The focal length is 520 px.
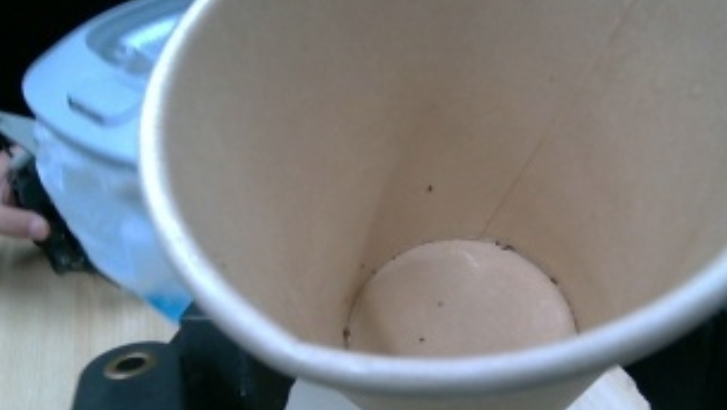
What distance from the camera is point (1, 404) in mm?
399

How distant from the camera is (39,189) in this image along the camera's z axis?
1.421 ft

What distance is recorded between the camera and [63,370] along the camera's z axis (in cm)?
41.6

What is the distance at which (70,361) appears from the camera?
16.59 inches

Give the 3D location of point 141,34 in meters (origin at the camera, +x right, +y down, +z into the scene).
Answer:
(-0.118, -0.091, 0.291)

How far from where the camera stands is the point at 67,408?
1.280 feet

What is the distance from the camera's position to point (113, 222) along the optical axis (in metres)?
0.25

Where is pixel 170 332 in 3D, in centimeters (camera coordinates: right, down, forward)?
(-15.6, 10.4, 43.3)

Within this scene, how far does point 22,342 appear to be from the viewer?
441 millimetres

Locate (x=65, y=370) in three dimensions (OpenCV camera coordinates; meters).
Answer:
(-0.228, 0.128, 0.415)

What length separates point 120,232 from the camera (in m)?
0.25

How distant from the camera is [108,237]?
0.25 metres
